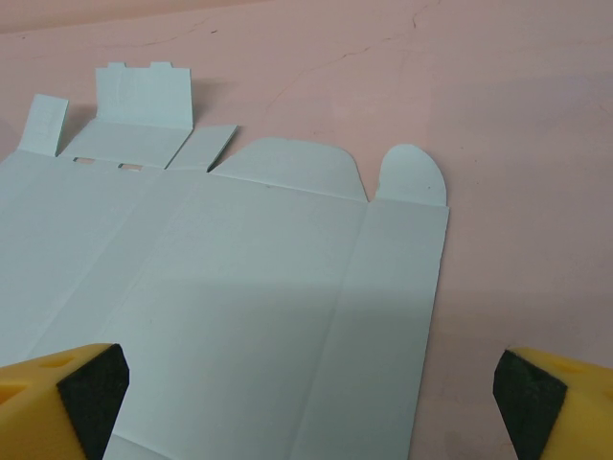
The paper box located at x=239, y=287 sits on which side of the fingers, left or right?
left
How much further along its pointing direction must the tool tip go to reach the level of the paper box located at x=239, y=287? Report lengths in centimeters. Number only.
8.5
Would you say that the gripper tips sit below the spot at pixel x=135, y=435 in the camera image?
no
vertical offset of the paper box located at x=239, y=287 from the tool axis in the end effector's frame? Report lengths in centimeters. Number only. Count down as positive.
3.7
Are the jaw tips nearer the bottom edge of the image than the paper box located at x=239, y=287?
yes
